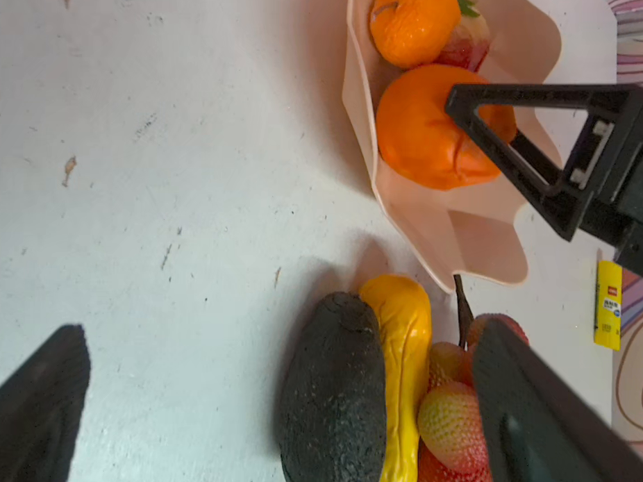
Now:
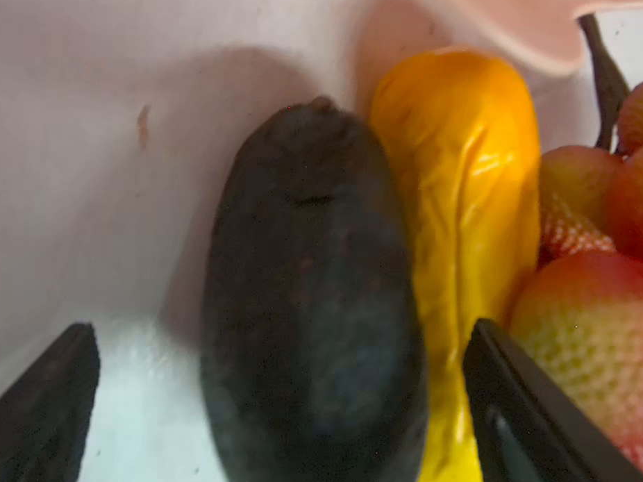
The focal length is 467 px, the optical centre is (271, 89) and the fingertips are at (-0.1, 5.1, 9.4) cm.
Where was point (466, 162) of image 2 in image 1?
[408, 332]
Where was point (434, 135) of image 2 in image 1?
[395, 315]
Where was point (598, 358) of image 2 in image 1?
[448, 436]
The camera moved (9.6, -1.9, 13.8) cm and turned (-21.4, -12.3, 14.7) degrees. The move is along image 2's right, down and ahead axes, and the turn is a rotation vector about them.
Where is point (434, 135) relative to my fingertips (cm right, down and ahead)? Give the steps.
Same point in image 1: (395, 315)
Lens distortion: small
Without the rotation = (395, 315) rotated by (21.4, 12.3, -14.7) degrees = (526, 87)
Disparity in x = 526 − 434 = 92 px
Pixels from centre = 526 − 271 = 255 px
Depth = (focal length × move right − pixels from centre × move ahead) ÷ disparity = (467 × 9.6 − 255 × 13.8) ÷ 92 = (4483.2 − 3519) ÷ 92 = 964.2 ÷ 92 = 10.5 cm
Right of the camera = (x − centre x) × depth ÷ focal length = (434 − 271) × 10.5 ÷ 467 = 3.7 cm
Down from the camera = (y − centre y) × depth ÷ focal length = (135 − 89) × 10.5 ÷ 467 = 1.0 cm
Offset = (right, down, depth) − fingertips = (3.7, 1.0, 10.5) − (-0.1, 5.1, 9.4) = (3.8, -4.1, 1.1) cm
Is that point where the fingertips would close? no
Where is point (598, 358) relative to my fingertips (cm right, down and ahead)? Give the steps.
Same point in image 1: (448, 436)
Lens distortion: small, but non-square pixels can throw off triangulation
Depth by eye ≈ 9.0 cm
Right of the camera ≈ 6.3 cm
Down from the camera ≈ 4.9 cm
Offset = (right, down, depth) − fingertips = (6.3, 4.9, 9.0) − (-0.1, 5.1, 9.4) = (6.4, -0.2, -0.4) cm
Is that point where the fingertips would close? no
